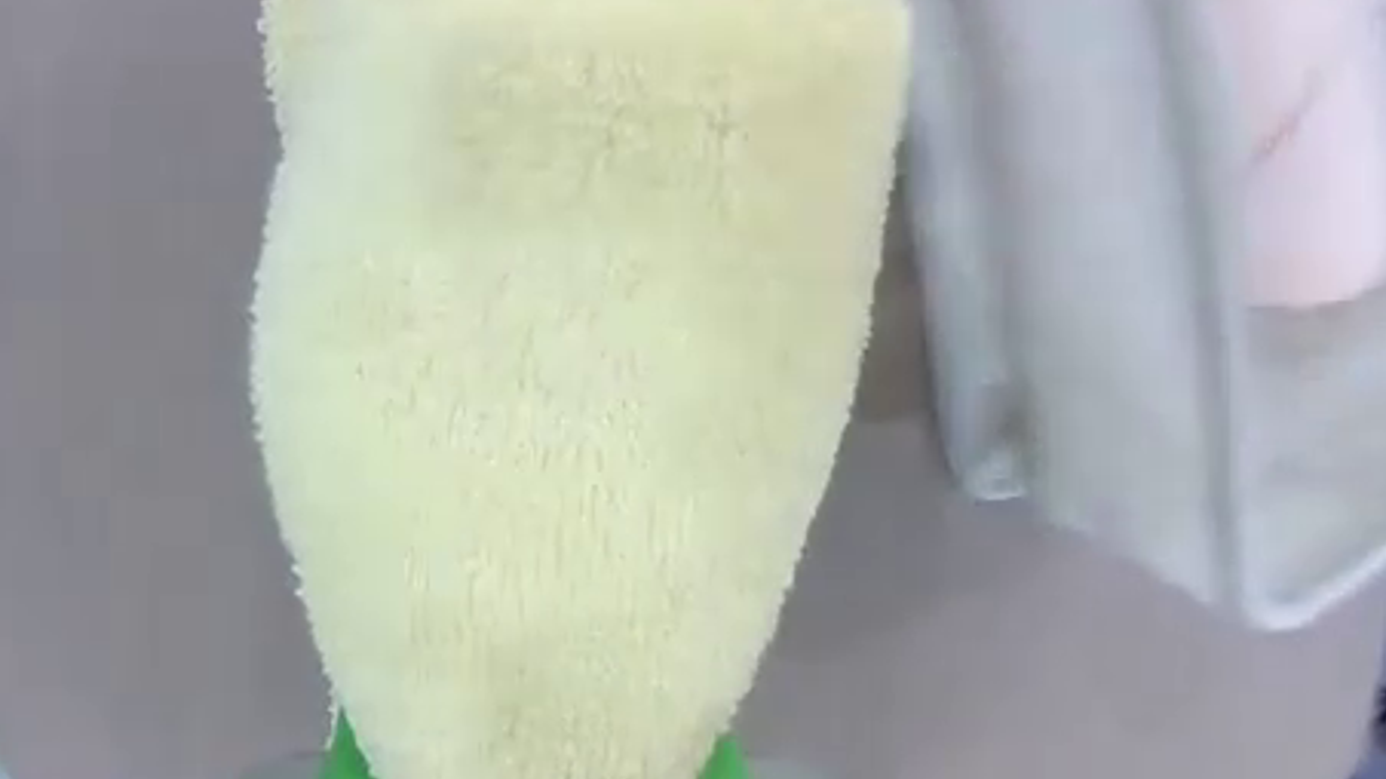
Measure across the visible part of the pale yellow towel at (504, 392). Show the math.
Actual size ≈ 6.2 cm
Opposite edges: (255, 369), (841, 425)
Size in the image = sqrt((841 - 255)^2 + (425 - 369)^2) = 589 px
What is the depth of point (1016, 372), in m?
0.310
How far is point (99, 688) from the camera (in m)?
0.299
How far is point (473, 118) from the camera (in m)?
0.099
